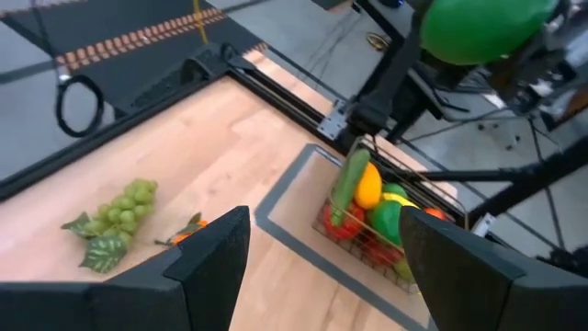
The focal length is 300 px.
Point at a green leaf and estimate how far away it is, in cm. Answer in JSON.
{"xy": [107, 246], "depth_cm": 39.3}
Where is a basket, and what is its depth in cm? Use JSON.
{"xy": [356, 237], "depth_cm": 56.2}
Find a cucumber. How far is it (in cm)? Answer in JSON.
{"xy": [354, 166], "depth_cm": 55.9}
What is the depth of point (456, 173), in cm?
67.5
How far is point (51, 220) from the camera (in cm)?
42.2
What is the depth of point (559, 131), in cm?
391.0
